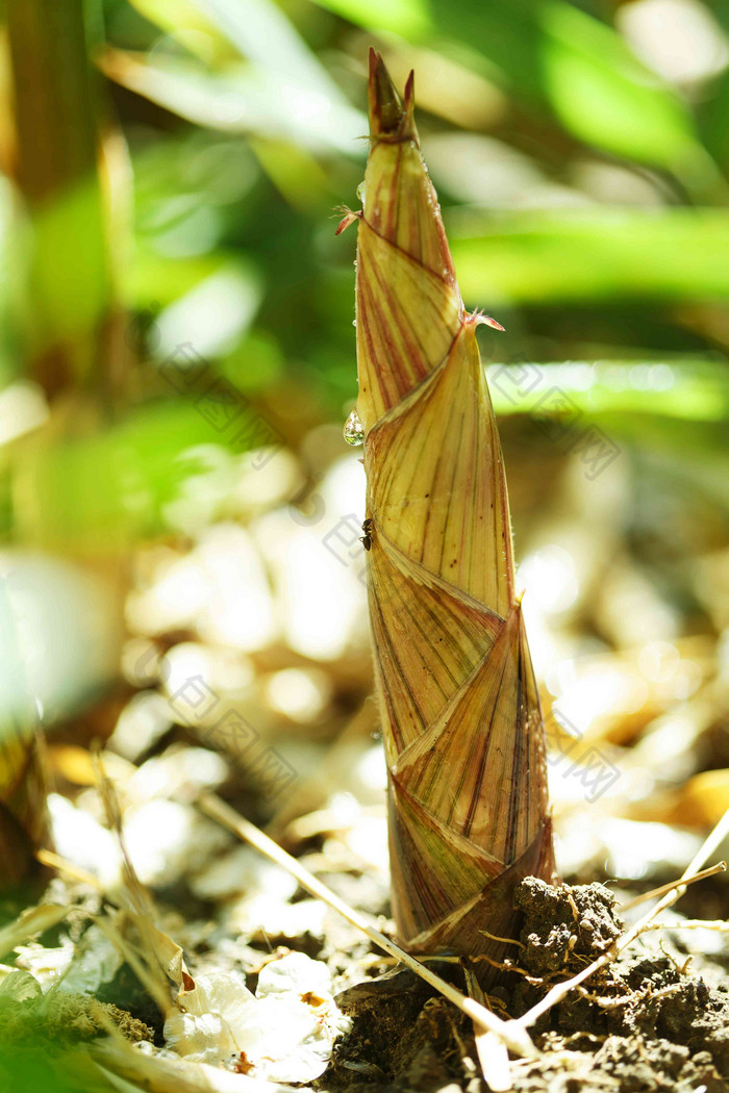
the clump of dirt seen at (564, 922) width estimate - 16 mm
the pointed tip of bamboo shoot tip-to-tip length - 14 mm
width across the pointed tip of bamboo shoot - 7 mm
